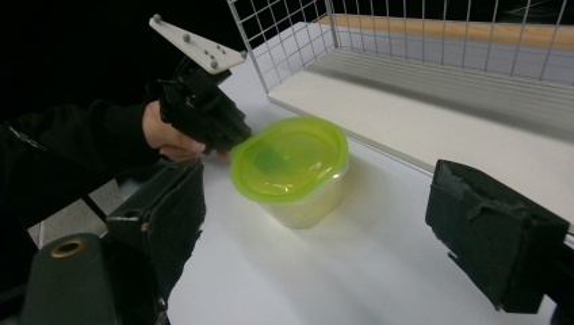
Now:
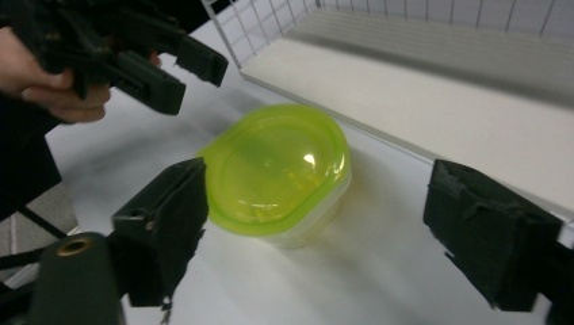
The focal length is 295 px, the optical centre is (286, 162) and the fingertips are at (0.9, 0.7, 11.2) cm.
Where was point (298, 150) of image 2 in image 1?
[310, 150]
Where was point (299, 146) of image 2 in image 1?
[312, 148]
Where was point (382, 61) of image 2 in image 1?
[385, 91]
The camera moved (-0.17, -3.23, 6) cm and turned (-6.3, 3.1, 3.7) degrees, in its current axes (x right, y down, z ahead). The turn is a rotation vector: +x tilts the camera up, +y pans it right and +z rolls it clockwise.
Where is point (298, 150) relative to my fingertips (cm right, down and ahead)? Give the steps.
In image 1: (310, 150)
Lens distortion: small
Corrected for the turn = (310, 150) rotated by (6.3, -3.1, -3.7) degrees = (292, 116)
Disparity in y = 116 - 150 = -34 px
Pixels from centre = 116 - 162 = -46 px
Depth = (focal length · move down - pixels from centre · move ahead) / disparity = (295 · (-3.23) - (-46) · 6) / (-34) = (-952.85 - (-276)) / (-34) = -676.85 / (-34) = 19.9 cm
Right of the camera = (x - centre x) · depth / focal length = (298 - 286) · 19.9 / 295 = 0.8 cm
Down from the camera = (y - centre y) · depth / focal length = (150 - 162) · 19.9 / 295 = -0.8 cm
Offset = (right, down, depth) - fingertips = (0.8, -0.8, 19.9) - (0.9, 0.7, 11.2) = (-0.1, -1.5, 8.7) cm
Is that point where the fingertips would close? no
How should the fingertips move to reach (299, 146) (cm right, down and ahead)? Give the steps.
In image 1: (312, 148)
Lens distortion: small
Corrected for the turn = (312, 148) rotated by (6.3, -3.1, -3.7) degrees = (294, 114)
Disparity in y = 114 - 146 = -32 px
Pixels from centre = 114 - 162 = -48 px
Depth = (focal length · move down - pixels from centre · move ahead) / disparity = (295 · (-3.23) - (-48) · 6) / (-32) = (-952.85 - (-288)) / (-32) = -664.85 / (-32) = 20.8 cm
Right of the camera = (x - centre x) · depth / focal length = (299 - 286) · 20.8 / 295 = 0.9 cm
Down from the camera = (y - centre y) · depth / focal length = (146 - 162) · 20.8 / 295 = -1.1 cm
Offset = (right, down, depth) - fingertips = (0.9, -1.1, 20.8) - (0.9, 0.7, 11.2) = (0.0, -1.8, 9.6) cm
Is that point where the fingertips would close? no
